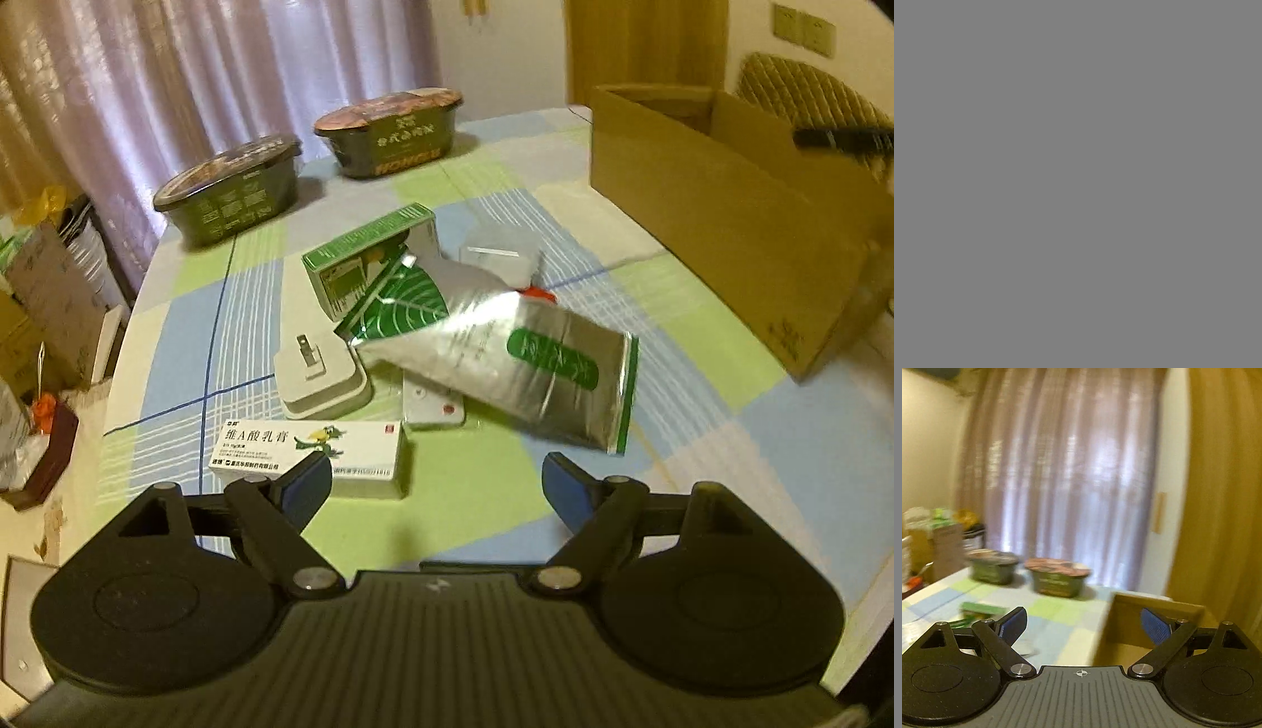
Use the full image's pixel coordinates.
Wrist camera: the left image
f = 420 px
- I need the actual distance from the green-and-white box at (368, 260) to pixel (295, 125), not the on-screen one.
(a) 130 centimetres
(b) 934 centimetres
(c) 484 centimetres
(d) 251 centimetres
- (a) 130 centimetres
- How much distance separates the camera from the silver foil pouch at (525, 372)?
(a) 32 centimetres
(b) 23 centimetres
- (b) 23 centimetres
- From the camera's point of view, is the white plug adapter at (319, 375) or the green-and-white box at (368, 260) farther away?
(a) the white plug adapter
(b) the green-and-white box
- (b) the green-and-white box
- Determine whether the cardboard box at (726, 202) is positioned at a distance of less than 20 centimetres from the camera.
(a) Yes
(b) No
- (b) No
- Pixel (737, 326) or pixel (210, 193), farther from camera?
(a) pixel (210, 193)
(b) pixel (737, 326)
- (a) pixel (210, 193)
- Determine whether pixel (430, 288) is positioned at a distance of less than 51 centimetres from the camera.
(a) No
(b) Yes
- (b) Yes
